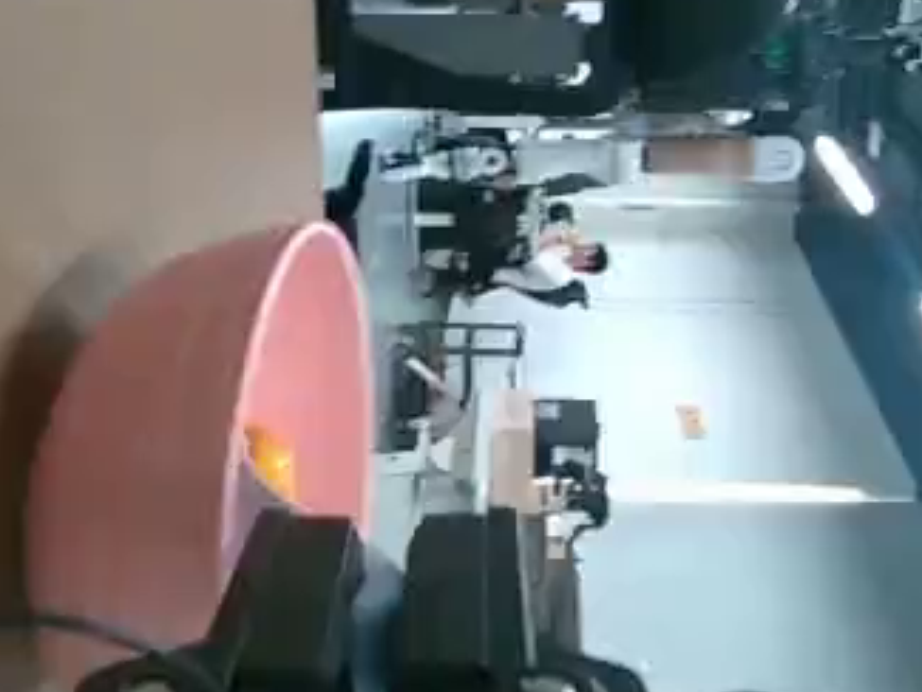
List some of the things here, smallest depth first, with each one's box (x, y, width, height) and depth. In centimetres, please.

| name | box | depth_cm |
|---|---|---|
| pink bowl | [28, 224, 344, 462] | 20.4 |
| orange object | [247, 423, 54, 82] | 30.1 |

